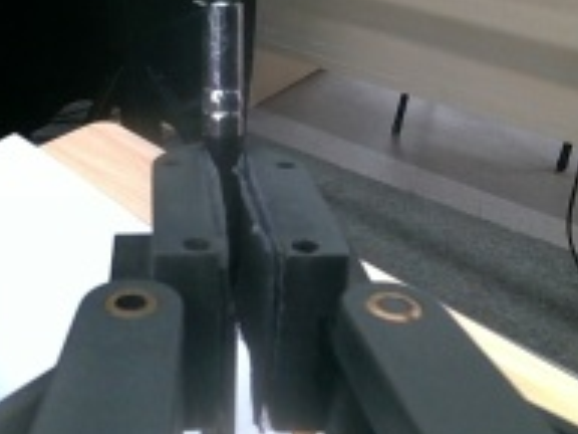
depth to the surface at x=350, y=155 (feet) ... 6.0
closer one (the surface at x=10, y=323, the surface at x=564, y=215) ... surface at x=10, y=323
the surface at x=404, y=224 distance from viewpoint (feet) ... 5.3
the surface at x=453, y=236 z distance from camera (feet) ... 5.2
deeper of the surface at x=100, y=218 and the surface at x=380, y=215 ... surface at x=380, y=215
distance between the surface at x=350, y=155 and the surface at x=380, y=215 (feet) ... 0.9
